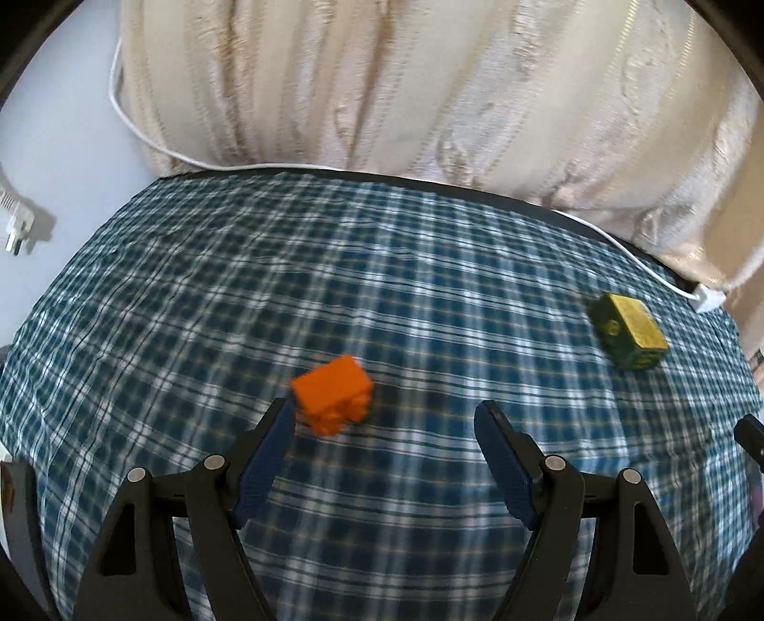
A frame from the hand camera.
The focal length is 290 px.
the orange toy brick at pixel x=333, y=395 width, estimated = 3.3 centimetres
